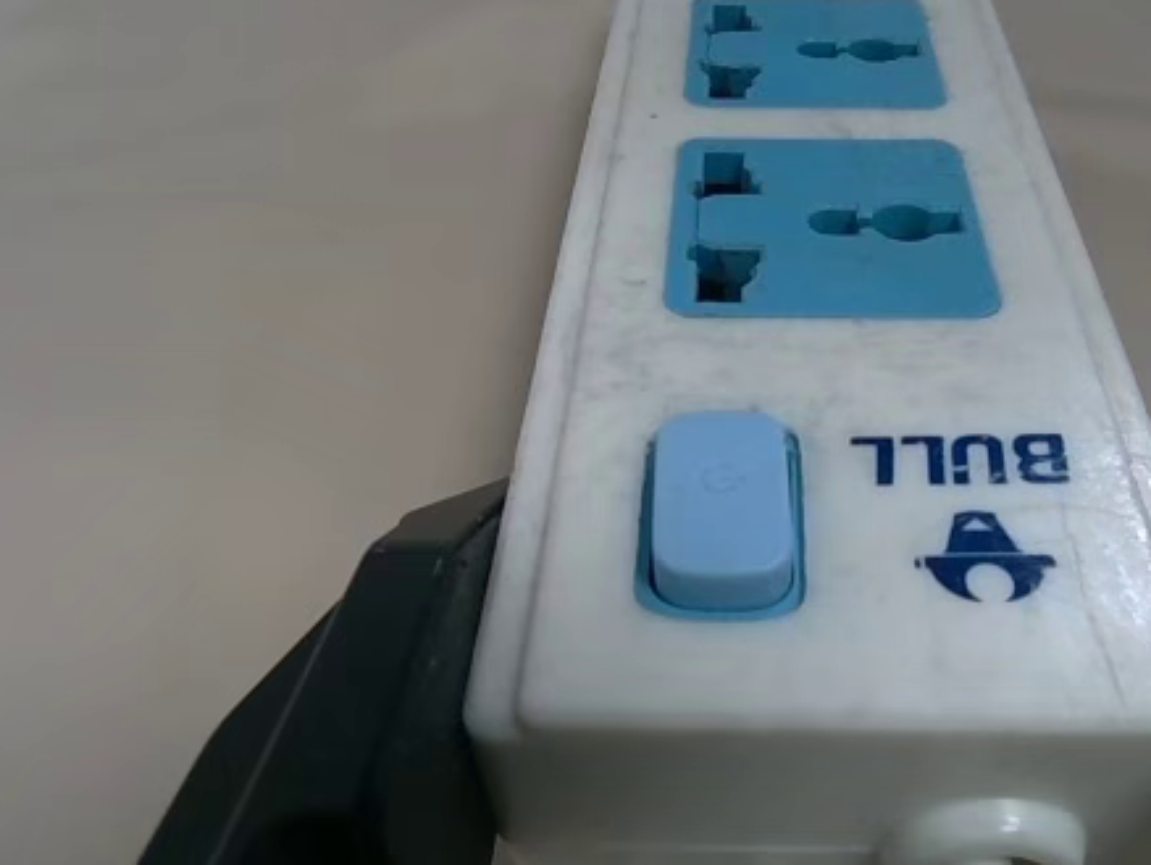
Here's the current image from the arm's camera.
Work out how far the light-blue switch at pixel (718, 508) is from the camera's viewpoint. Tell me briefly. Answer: It's about 78 mm away.
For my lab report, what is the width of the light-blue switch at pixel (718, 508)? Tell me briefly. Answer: About 11 mm.
